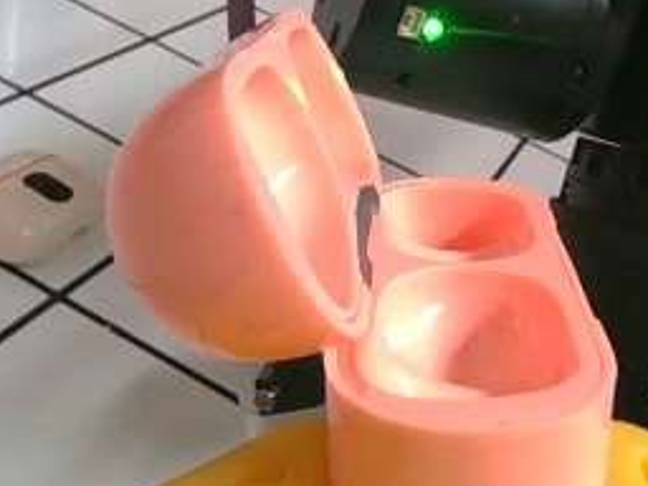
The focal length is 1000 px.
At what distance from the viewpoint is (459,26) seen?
0.201 m

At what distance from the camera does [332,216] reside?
0.255 ft

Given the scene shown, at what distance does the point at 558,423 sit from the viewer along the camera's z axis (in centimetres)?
6.6

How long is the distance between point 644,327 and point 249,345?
0.173 metres

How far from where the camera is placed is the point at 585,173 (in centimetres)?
24.0

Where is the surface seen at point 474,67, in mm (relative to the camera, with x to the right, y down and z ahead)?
(32, -37, 207)

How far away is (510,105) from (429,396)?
0.502 feet

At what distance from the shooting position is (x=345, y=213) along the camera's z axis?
0.259 ft

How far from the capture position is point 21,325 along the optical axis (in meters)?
0.355

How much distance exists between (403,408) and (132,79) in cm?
46.4

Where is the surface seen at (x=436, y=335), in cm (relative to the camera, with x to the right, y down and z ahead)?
(0.9, 0.7, 7.9)

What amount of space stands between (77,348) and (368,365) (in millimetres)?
294

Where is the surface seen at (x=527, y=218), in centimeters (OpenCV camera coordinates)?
(1.8, -0.2, 8.8)

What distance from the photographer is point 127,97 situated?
19.53 inches

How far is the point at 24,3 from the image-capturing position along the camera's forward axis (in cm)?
54.4

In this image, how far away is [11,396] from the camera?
330mm
